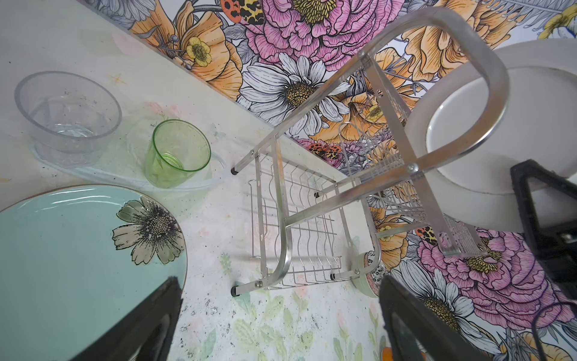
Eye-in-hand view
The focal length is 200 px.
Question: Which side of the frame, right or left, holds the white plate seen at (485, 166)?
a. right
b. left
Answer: a

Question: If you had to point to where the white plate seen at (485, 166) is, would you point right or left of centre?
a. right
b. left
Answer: a

